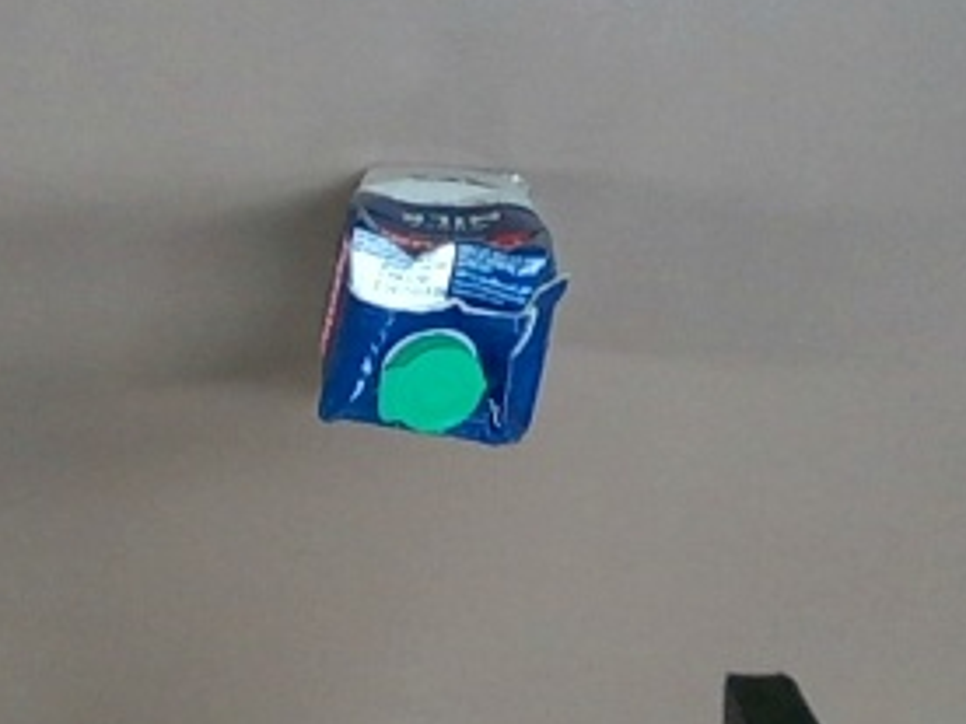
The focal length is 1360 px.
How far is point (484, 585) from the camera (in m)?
0.652
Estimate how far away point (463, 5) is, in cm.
60.9
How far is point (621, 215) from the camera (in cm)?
62.5
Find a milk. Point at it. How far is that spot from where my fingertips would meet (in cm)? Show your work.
Where the fingertips would meet: at (325, 701), depth ≈ 16.4 cm
Milk: at (439, 320), depth ≈ 42.4 cm
Ahead = object depth − fingertip depth = 42.4 − 16.4 = 26.0 cm
Right of the fingertips ≈ 1.8 cm
Down from the fingertips ≈ -2.5 cm
Straight-line distance = √(ahead² + right² + down²) = √(26.0² + 1.8² + (-2.5)²) = 26.2 cm
